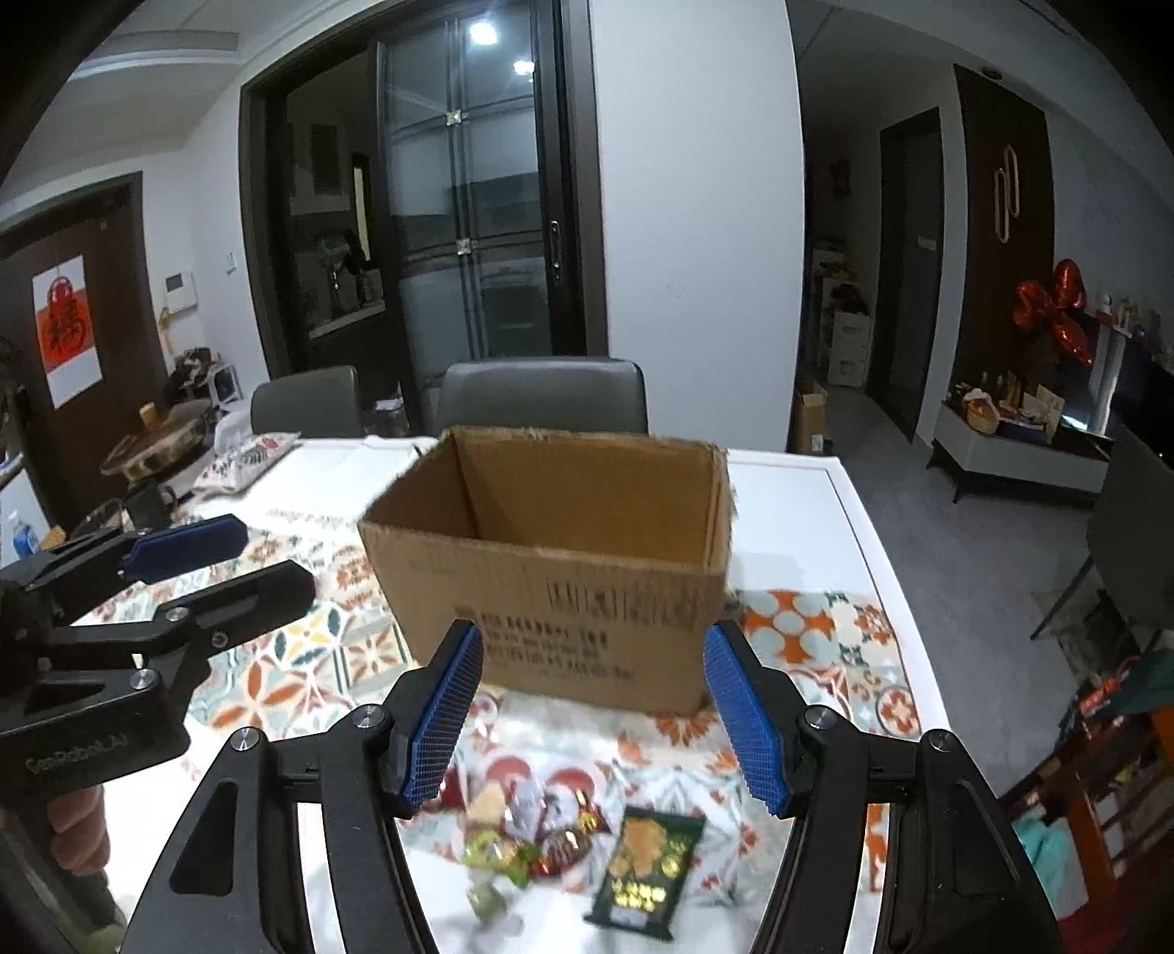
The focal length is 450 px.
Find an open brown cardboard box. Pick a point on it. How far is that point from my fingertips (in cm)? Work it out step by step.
Where the fingertips would meet: at (597, 630), depth ≈ 12.9 cm
Open brown cardboard box: at (551, 558), depth ≈ 23.3 cm
Forward = object depth - fingertip depth = 23.3 - 12.9 = 10.4 cm
Right of the fingertips ≈ -2.3 cm
Down from the fingertips ≈ -0.9 cm
Total distance = √(forward² + right² + down²) = √(10.4² + (-2.3)² + (-0.9)²) = 10.7 cm
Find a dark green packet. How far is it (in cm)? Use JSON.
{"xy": [650, 867], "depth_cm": 20.3}
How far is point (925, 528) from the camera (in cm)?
157.7
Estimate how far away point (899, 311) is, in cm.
236.9
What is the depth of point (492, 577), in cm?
25.3
